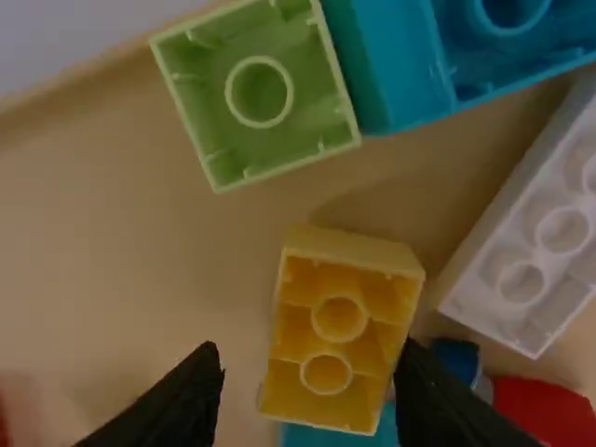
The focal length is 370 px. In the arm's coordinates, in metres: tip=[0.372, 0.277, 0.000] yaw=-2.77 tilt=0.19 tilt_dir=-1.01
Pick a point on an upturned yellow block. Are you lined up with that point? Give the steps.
Upturned yellow block: pixel (340, 318)
Spot straight below the gripper: (307, 359)
Gap right in the image: about 0.008 m
Gap up in the image: about 0.014 m
Image right, in the arm's axes = (cos(yaw), sin(yaw)) = (cos(-2.77), sin(-2.77)) = (-0.932, -0.363)
Image up, in the arm's axes = (-sin(yaw), cos(yaw)) = (0.363, -0.932)
Move = gap right * image right + gap up * image up = 0.008 * (-0.932, -0.363) + 0.014 * (0.363, -0.932) = (-0.002, -0.016) m
New position = tip + move = (0.372, 0.277) + (-0.002, -0.016) = (0.370, 0.261) m
Length of the move = sqrt((-0.002)^2 + (-0.016)^2) = 0.016 m
Lined up (within 0.02 m)? 0.016 < 0.02, so yes
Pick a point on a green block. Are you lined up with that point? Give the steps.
Green block: pixel (259, 93)
Spot straight below the gripper: (307, 359)
Gap right in the image: about -0.010 m
Gap up in the image: about 0.065 m
Image right, in the arm's axes = (cos(yaw), sin(yaw)) = (cos(-2.77), sin(-2.77)) = (-0.932, -0.363)
Image up, in the arm's axes = (-sin(yaw), cos(yaw)) = (0.363, -0.932)
Move = gap right * image right + gap up * image up = -0.010 * (-0.932, -0.363) + 0.065 * (0.363, -0.932) = (0.033, -0.057) m
New position = tip + move = (0.372, 0.277) + (0.033, -0.057) = (0.405, 0.220) m
Length of the move = sqrt(0.033^2 + (-0.057)^2) = 0.066 m
Lined up (within 0.02 m)? 0.066 >= 0.02, so no
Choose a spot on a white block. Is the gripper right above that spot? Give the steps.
White block: pixel (540, 250)
Spot straight below the gripper: (307, 359)
Gap right in the image: about 0.057 m
Gap up in the image: about 0.028 m
Image right, in the arm's axes = (cos(yaw), sin(yaw)) = (cos(-2.77), sin(-2.77)) = (-0.932, -0.363)
Image up, in the arm's axes = (-sin(yaw), cos(yaw)) = (0.363, -0.932)
Move = gap right * image right + gap up * image up = 0.057 * (-0.932, -0.363) + 0.028 * (0.363, -0.932) = (-0.043, -0.047) m
New position = tip + move = (0.372, 0.277) + (-0.043, -0.047) = (0.329, 0.230) m
Length of the move = sqrt((-0.043)^2 + (-0.047)^2) = 0.064 m
Lined up (within 0.02 m)? 0.064 >= 0.02, so no
